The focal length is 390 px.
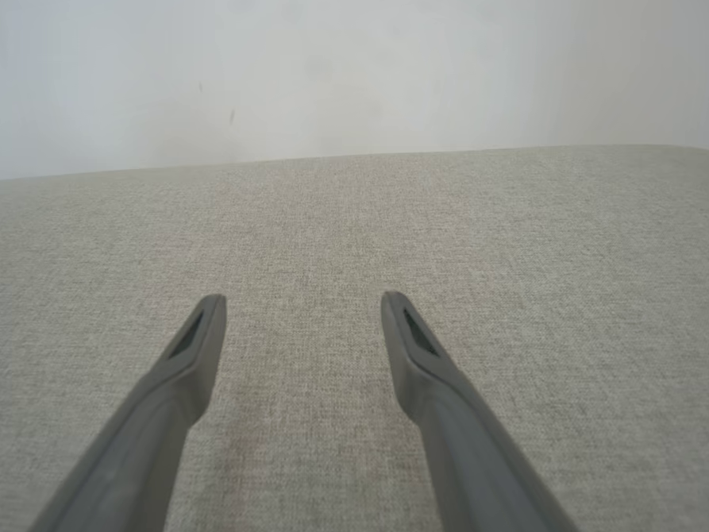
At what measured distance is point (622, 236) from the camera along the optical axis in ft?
0.714

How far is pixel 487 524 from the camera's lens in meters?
0.056

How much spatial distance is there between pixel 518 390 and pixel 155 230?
0.683 ft

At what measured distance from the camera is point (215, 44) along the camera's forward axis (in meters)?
0.459

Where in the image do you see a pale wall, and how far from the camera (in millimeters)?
[285,59], 471 millimeters

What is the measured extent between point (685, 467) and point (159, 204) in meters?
0.291

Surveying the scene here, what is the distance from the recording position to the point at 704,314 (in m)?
0.168

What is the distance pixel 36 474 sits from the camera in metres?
0.109

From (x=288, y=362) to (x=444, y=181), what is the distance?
0.186m

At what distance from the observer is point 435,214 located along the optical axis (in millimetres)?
237

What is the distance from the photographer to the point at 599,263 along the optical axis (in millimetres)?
196

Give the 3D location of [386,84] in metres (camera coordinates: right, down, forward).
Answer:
(0.037, -0.217, 0.489)

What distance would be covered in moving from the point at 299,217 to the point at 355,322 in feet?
0.318

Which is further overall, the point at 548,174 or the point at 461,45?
the point at 461,45

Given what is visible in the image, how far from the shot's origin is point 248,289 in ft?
0.587

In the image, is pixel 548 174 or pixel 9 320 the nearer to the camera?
pixel 9 320

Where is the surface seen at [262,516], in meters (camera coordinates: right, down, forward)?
(-0.026, 0.072, 0.104)

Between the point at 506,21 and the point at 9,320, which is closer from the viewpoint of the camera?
the point at 9,320
